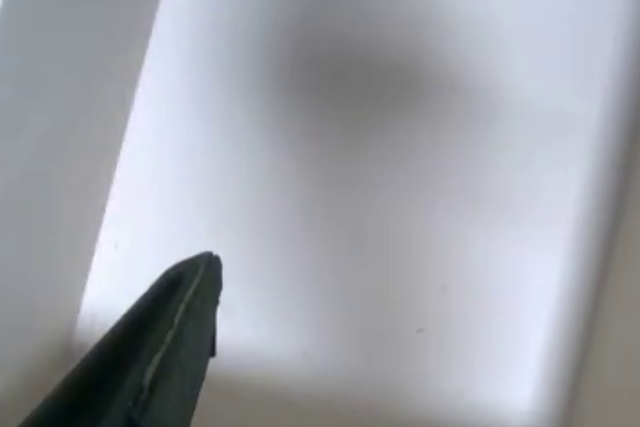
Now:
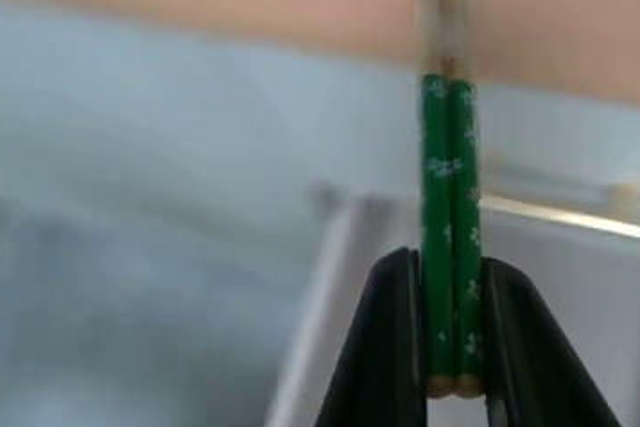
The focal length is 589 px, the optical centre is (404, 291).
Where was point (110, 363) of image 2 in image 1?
out of view
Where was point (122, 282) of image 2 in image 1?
out of view
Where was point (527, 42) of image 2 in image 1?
out of view
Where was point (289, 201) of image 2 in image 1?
out of view
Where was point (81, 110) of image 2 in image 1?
out of view
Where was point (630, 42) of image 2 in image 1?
out of view
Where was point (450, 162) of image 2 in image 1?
moved
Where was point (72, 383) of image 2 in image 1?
out of view
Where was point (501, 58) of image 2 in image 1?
out of view
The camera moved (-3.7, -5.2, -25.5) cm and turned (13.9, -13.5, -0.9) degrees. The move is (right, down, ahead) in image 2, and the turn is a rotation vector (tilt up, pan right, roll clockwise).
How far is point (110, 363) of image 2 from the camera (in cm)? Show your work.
Match in image 1: out of view, so can't triangulate
Depth: about 115.2 cm
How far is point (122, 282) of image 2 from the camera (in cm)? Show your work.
Match in image 1: out of view, so can't triangulate
Depth: about 118.3 cm
